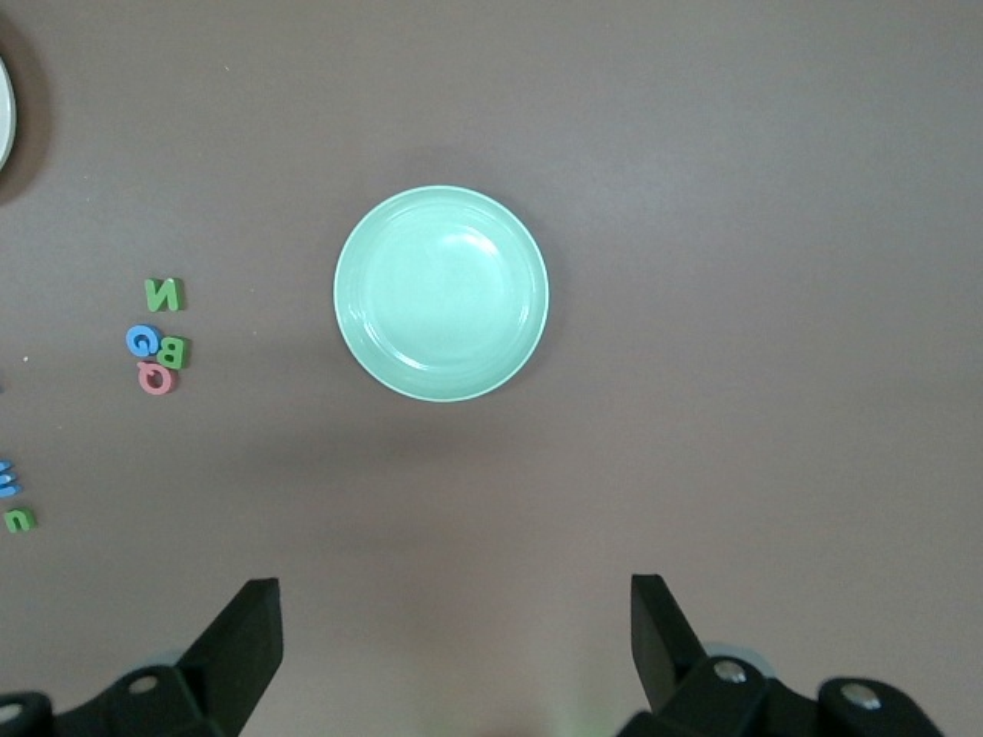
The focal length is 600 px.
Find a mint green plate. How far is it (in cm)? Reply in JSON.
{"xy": [441, 294], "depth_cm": 56.8}
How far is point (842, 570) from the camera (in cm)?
61.7
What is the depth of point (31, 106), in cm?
54.8
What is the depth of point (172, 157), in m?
0.553
